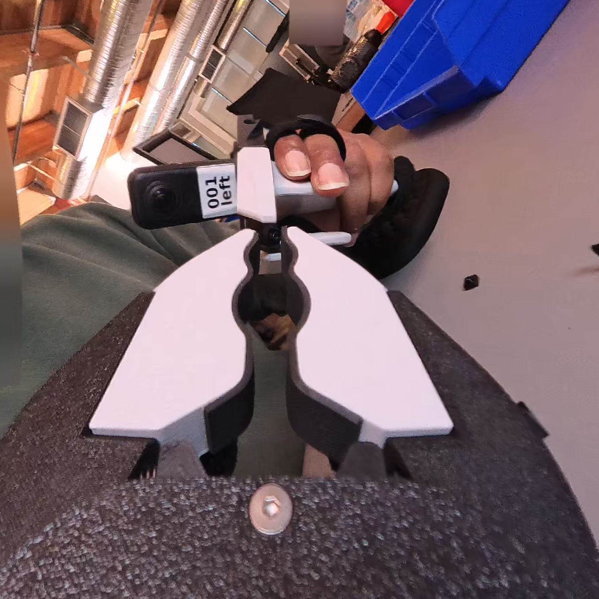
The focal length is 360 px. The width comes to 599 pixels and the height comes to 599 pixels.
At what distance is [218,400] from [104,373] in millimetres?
25

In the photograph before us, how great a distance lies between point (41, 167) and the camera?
4218 mm

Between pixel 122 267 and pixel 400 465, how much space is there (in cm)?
35.5

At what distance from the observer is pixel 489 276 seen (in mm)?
228

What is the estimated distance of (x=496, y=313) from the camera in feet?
0.69

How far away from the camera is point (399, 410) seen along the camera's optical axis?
71 mm

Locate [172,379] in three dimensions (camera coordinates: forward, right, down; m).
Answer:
(0.073, -0.026, 0.015)

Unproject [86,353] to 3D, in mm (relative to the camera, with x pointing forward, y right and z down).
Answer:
(76, -46, 11)

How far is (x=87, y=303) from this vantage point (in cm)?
29.7

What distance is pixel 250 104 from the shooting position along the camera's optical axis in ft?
3.50

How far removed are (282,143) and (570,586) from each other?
0.20m

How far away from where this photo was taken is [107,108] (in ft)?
12.32

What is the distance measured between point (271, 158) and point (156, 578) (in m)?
0.20

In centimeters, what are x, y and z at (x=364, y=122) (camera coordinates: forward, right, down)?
(72.9, 13.2, -37.4)

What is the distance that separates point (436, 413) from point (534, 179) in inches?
9.25

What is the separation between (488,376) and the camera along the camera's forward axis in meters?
0.08

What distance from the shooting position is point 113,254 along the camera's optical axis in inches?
14.14

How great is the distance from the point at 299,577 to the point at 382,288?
0.220 ft
